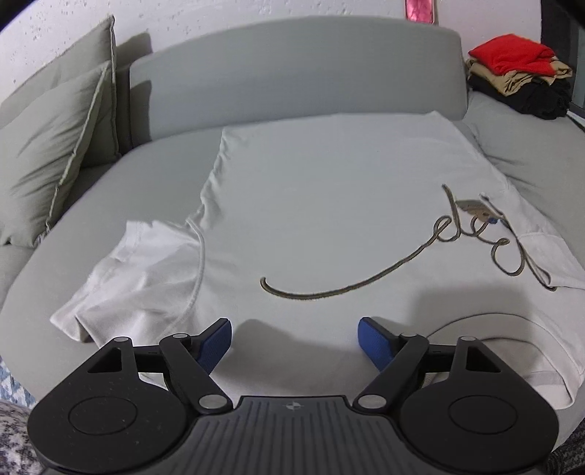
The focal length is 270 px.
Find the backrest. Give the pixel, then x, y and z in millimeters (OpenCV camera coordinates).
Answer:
(292,68), at (-11, -391, 480)

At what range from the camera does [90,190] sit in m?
0.43

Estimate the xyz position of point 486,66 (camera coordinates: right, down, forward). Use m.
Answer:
(0.432, -0.430, 0.396)

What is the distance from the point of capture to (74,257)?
277 millimetres

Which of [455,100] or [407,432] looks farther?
[455,100]

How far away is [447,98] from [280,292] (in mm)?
561

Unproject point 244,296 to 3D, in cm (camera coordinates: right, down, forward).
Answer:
(-4.0, 3.1, 19.8)

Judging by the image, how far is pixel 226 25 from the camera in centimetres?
50.6

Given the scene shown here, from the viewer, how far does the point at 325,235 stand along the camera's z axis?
0.799ft

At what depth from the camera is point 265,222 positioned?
26.7 centimetres

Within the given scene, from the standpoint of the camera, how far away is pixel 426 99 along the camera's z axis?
0.47 metres

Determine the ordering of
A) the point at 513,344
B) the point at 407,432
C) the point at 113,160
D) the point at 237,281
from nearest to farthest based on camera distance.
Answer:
the point at 407,432 → the point at 513,344 → the point at 237,281 → the point at 113,160

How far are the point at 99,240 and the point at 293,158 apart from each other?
0.962 feet

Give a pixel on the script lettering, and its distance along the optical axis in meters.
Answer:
(416,253), 0.210 meters

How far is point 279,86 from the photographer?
19.74 inches

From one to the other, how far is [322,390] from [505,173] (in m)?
0.43

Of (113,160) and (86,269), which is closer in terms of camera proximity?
(86,269)

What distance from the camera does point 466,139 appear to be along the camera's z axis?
0.40m

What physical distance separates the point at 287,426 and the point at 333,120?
1.695 ft
